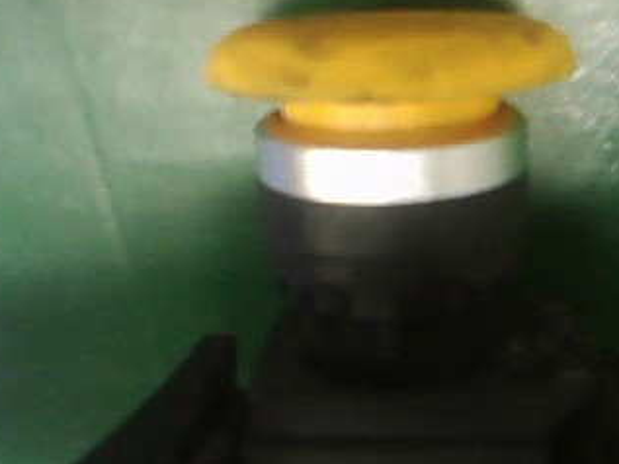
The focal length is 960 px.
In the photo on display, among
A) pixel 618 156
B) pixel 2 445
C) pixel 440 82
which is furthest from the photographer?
pixel 2 445

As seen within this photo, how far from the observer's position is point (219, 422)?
0.104 meters

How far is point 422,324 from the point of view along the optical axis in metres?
0.102

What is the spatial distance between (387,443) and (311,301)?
1.7 centimetres

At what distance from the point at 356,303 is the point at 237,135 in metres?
0.033

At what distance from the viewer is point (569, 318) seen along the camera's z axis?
11.6 cm

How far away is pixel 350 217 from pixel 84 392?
58 millimetres

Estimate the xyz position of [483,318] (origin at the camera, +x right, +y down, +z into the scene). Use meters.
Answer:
(0.019, 0.010, 0.105)

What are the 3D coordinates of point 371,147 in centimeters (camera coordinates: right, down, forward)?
(0.6, -0.9, 9.8)

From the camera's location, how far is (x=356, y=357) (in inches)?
4.12

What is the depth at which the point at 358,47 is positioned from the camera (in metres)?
0.093

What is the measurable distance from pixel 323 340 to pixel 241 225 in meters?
0.028

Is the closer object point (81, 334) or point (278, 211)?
point (278, 211)

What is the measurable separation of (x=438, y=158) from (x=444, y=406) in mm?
26

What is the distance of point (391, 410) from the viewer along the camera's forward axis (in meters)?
0.101

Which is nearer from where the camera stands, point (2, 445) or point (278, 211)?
point (278, 211)

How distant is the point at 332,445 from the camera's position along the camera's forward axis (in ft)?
0.337

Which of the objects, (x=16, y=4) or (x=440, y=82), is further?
(x=16, y=4)

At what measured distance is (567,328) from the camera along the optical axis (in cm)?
11.4

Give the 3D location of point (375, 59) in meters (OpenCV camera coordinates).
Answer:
(0.006, -0.017, 0.093)

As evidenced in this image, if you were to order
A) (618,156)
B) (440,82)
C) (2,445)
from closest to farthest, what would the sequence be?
(440,82), (618,156), (2,445)

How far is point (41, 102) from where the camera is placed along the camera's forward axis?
0.127 metres
